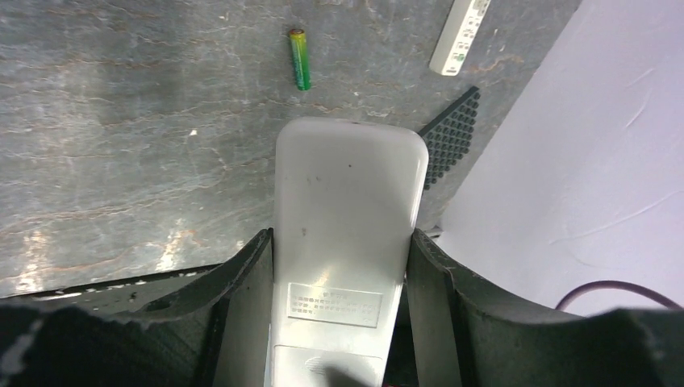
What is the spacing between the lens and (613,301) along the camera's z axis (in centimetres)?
58.8

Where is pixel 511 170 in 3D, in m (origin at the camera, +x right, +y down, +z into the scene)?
(0.325, -0.046, 0.685)

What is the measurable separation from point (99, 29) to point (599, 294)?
75.3cm

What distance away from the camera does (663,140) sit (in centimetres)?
55.3

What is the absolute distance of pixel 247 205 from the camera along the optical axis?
11.86 inches

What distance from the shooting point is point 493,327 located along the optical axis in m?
0.060

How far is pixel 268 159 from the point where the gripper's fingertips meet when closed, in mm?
159

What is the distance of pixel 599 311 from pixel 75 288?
73.8 cm

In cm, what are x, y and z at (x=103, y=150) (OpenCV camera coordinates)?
(-13.8, -2.5, 19.5)

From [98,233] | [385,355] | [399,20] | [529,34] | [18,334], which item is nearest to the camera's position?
[18,334]

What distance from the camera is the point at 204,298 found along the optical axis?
7.9cm

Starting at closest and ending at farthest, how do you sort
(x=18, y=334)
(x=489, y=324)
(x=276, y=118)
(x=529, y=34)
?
(x=18, y=334), (x=489, y=324), (x=276, y=118), (x=529, y=34)

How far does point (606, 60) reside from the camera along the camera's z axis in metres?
0.597

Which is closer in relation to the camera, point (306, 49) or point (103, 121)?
point (103, 121)

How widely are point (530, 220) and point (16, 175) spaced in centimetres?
71.6

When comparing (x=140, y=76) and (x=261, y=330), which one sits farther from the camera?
(x=140, y=76)

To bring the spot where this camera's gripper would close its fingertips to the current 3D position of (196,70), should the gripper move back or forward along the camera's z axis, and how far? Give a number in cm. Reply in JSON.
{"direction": "forward", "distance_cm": 5.6}

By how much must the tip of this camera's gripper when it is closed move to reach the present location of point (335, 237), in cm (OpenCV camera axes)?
(-0.2, -0.3, -1.9)

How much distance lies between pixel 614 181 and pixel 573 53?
0.241 meters

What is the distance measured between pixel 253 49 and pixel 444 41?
212 millimetres

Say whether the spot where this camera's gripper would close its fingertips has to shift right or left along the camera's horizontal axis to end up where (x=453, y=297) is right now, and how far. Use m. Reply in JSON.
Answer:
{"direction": "right", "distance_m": 0.028}

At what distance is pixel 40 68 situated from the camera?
0.157 m

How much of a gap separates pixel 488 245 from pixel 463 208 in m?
0.091

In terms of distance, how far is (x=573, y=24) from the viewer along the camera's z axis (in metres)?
0.598

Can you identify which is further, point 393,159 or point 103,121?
point 103,121

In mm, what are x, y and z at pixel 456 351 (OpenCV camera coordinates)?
(25, 36, 77)

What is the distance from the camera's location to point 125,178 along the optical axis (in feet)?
0.700
